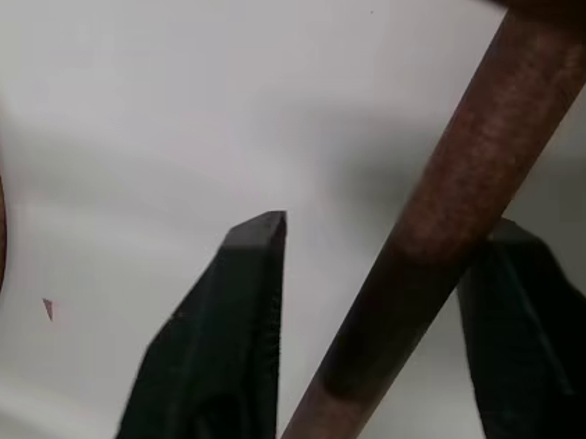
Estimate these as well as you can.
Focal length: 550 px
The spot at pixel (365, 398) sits 9.6 centimetres from the camera.
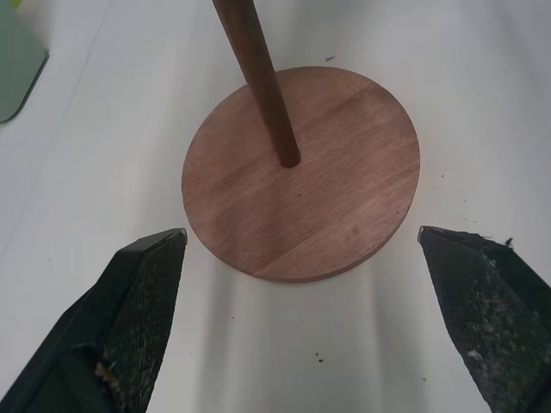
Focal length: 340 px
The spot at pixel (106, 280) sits 6.8 centimetres from the camera.
